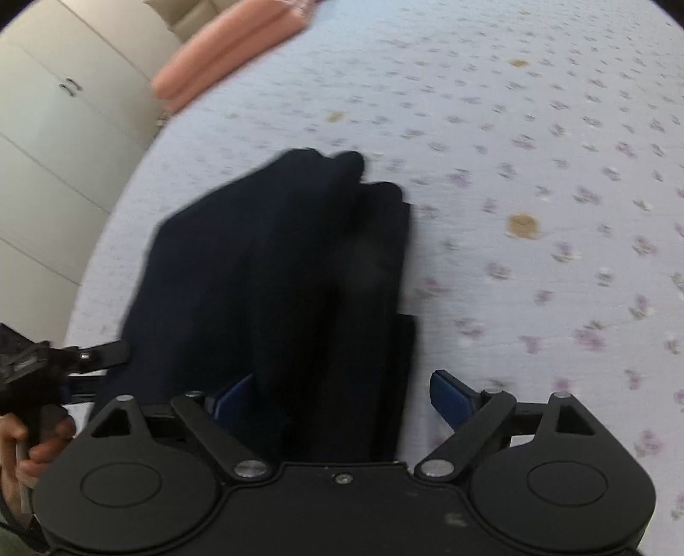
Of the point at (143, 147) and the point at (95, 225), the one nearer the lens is the point at (95, 225).
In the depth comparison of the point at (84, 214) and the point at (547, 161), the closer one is the point at (547, 161).
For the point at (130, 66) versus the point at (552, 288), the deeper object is the point at (130, 66).
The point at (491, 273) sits 7.8 in from the camera.
